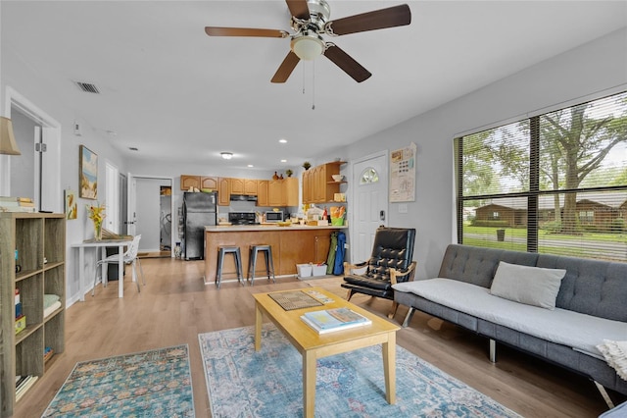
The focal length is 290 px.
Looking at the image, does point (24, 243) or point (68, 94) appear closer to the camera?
point (24, 243)

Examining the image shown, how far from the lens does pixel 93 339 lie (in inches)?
103

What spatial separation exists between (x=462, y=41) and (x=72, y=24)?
2962 mm

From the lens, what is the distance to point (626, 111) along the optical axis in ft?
7.17

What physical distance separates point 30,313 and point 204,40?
2.36 m

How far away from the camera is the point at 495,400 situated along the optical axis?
1776 mm

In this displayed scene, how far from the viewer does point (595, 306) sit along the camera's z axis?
2.08 metres

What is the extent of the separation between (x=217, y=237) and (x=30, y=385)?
3.05m

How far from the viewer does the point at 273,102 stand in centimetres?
360

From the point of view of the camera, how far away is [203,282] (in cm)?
482

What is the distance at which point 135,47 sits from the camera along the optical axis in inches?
93.5

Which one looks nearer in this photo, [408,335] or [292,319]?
[292,319]

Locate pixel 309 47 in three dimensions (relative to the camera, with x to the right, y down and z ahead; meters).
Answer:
(-0.03, -1.04, 1.86)

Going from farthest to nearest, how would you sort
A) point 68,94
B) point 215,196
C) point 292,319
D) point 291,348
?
point 215,196 > point 68,94 > point 291,348 > point 292,319

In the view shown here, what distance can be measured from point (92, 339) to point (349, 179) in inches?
177

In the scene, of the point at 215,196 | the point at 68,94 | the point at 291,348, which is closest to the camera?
the point at 291,348

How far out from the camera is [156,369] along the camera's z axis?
2.11 meters

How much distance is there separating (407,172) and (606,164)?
2.20 m

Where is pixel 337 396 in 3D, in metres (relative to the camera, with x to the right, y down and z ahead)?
(0.15, 1.17, 1.80)

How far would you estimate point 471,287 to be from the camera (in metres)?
2.84

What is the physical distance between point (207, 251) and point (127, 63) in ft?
9.68

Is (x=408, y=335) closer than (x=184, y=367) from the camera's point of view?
No

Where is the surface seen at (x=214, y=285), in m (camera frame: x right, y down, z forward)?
(-1.59, 1.21, 4.60)
